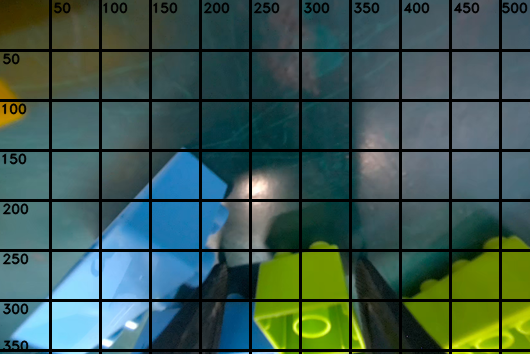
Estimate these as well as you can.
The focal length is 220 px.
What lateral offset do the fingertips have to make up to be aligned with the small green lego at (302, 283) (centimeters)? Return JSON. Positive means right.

{"right_cm": 0.7}

